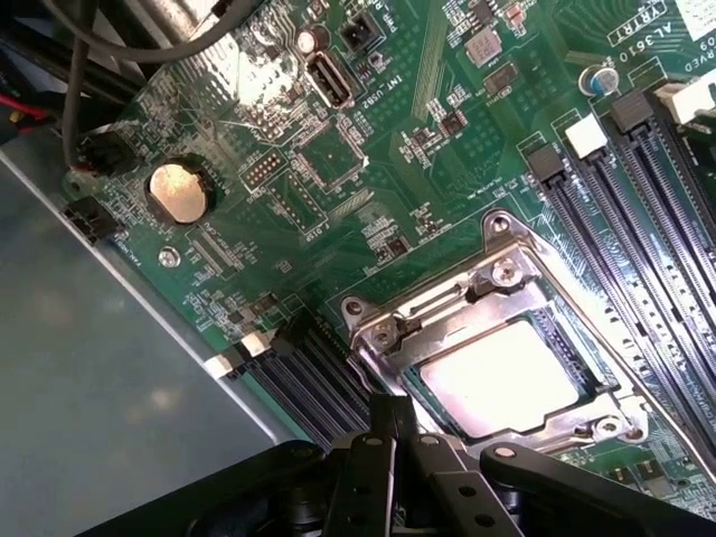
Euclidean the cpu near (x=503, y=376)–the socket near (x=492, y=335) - 1.7 cm
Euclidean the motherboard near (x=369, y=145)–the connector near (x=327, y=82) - 2.3 cm
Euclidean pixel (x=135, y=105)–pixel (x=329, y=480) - 12.6 cm
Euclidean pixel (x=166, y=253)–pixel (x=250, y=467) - 9.5 cm
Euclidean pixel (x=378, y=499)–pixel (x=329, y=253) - 8.5 cm
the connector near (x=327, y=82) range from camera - 11.6 cm
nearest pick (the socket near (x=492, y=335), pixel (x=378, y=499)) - pixel (x=378, y=499)
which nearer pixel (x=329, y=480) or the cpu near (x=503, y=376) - pixel (x=329, y=480)
